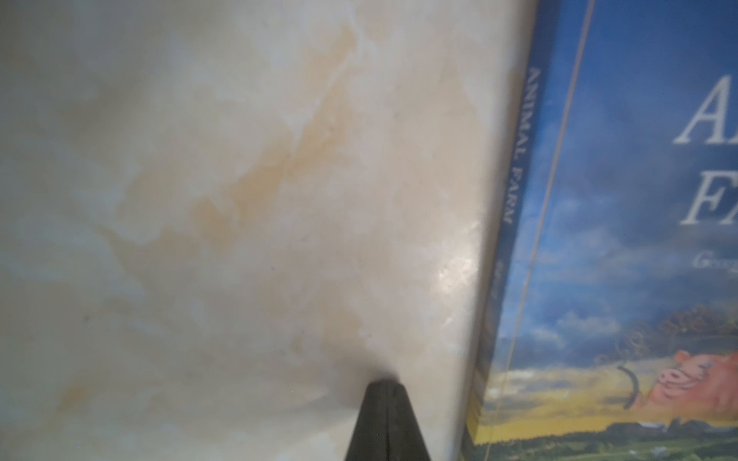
Operator: Tell me if the point at (303, 312) is beyond 10 centimetres from the camera. Write 1 for yes and 0 for no.
Robot: 0
Operator: I'm checking: the point at (658, 393) further than 22 centimetres from the camera? Write 1 for yes and 0 for no.
Robot: 0
Operator: Camera distance of the point at (112, 75)? (in cm)
Robot: The depth is 5.3 centimetres.
Operator: I'd like the distance from the camera to the point at (511, 231). (in cm)
Robot: Roughly 6.9 centimetres.
Operator: From the camera, how far is the point at (82, 274)? (in cm)
Robot: Around 6.7 centimetres.
Operator: Estimate the true distance between the point at (303, 312) and the point at (511, 231). (in cm)
Robot: Around 6.2 centimetres, point to point.
